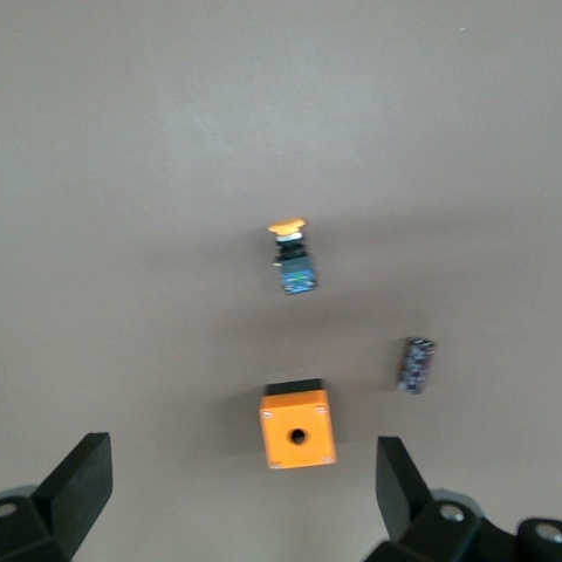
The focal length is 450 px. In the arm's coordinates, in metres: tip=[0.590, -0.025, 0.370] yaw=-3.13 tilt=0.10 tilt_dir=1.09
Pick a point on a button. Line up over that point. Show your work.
Button: at (294, 258)
Where the gripper would land: (280, 272)
Error right in the picture ≈ 0.016 m
Error up in the picture ≈ 0.015 m
Picture right, in the arm's axes = (cos(yaw), sin(yaw)) = (cos(-3.13), sin(-3.13)) = (-1.000, -0.012)
Picture up, in the arm's axes = (-sin(yaw), cos(yaw)) = (0.012, -1.000)
Move = error right × picture right + error up × picture up = 0.016 × (-1.000, -0.012) + 0.015 × (0.012, -1.000) = (-0.016, -0.015) m
Target = tip + move = (0.590, -0.025) + (-0.016, -0.015) = (0.574, -0.040) m
Length of the move = √((-0.016)² + (-0.015)²) = 0.022 m
Lined up already (within 0.02 m)? 0.022 ≥ 0.02, so no
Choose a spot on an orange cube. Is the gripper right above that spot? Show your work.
Orange cube: at (299, 429)
Where the gripper would land: (280, 272)
Error right in the picture ≈ 0.020 m
Error up in the picture ≈ -0.180 m
Picture right, in the arm's axes = (cos(yaw), sin(yaw)) = (cos(-3.13), sin(-3.13)) = (-1.000, -0.012)
Picture up, in the arm's axes = (-sin(yaw), cos(yaw)) = (0.012, -1.000)
Move = error right × picture right + error up × picture up = 0.020 × (-1.000, -0.012) + (-0.180) × (0.012, -1.000) = (-0.022, 0.180) m
Target = tip + move = (0.590, -0.025) + (-0.022, 0.180) = (0.568, 0.155) m
Length of the move = √((-0.022)² + 0.180²) = 0.181 m
Lined up (within 0.02 m)? 0.181 ≥ 0.02, so no
